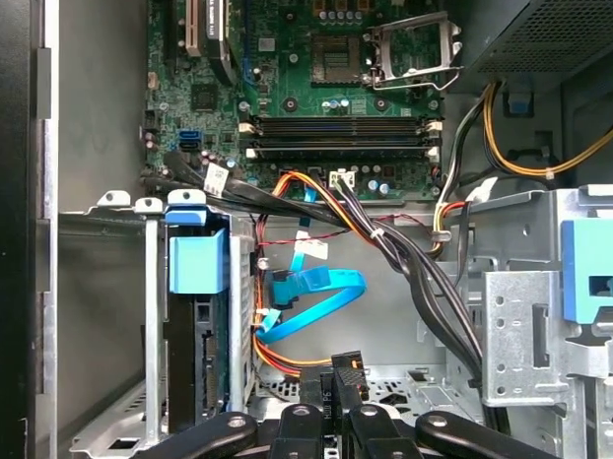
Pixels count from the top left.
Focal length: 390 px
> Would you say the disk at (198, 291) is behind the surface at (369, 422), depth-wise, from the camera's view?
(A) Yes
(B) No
A
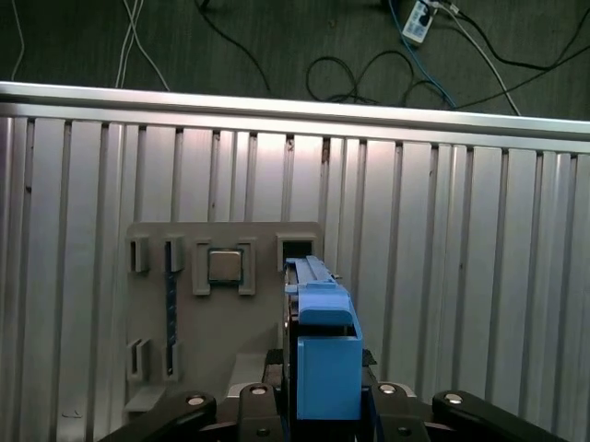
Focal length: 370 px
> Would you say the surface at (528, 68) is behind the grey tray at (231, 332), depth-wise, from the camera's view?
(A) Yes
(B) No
A
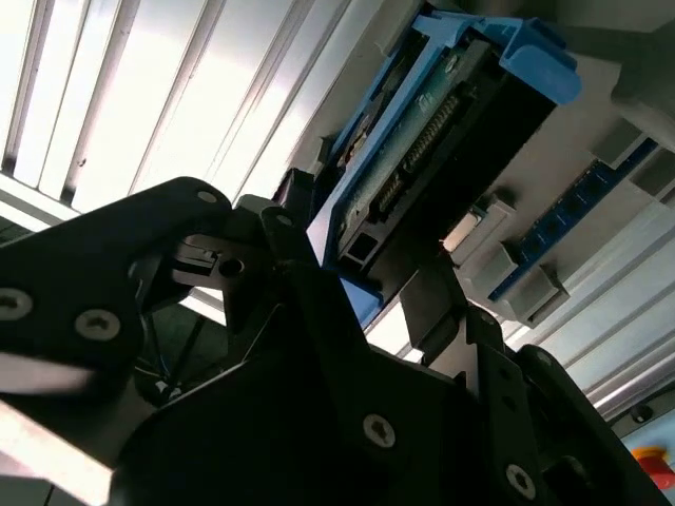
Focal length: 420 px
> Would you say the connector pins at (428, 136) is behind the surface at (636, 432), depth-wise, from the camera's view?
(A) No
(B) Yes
A
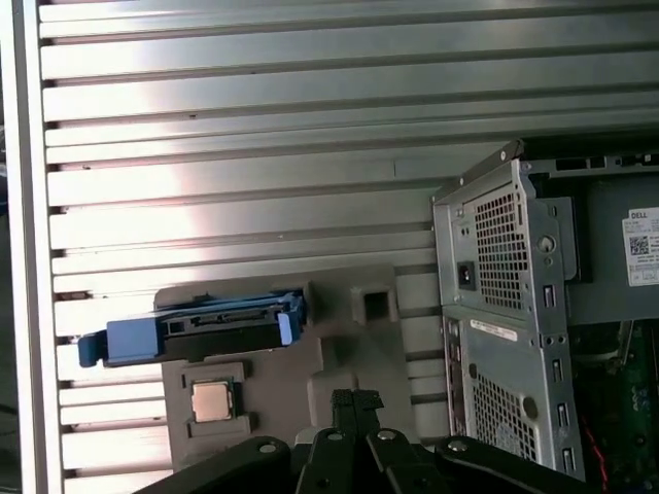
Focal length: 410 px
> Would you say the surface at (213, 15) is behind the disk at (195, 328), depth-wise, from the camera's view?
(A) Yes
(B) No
A
